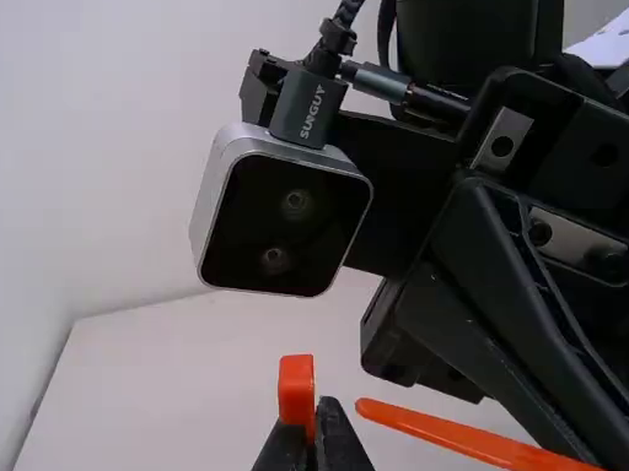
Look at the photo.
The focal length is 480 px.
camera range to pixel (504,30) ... 19 centimetres
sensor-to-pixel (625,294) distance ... 12 centimetres
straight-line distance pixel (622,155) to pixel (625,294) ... 4 centimetres
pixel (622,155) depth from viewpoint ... 13 centimetres
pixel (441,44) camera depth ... 20 centimetres
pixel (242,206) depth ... 12 centimetres
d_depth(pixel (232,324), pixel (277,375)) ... 14 centimetres
